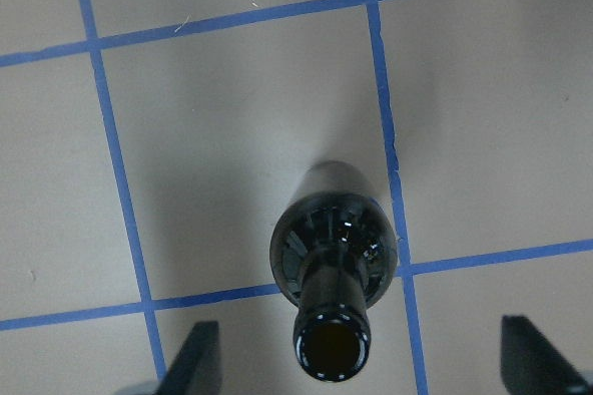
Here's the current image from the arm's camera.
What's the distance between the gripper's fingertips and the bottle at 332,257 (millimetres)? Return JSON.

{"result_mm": 65}

